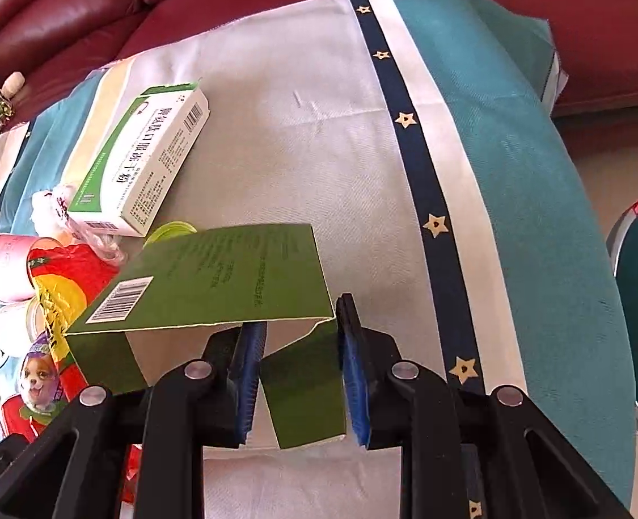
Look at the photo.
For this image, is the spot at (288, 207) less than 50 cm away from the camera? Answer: Yes
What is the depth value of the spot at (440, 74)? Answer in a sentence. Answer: The camera's distance to the spot at (440, 74) comes out to 25.5 cm.
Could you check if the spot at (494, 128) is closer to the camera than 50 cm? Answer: Yes
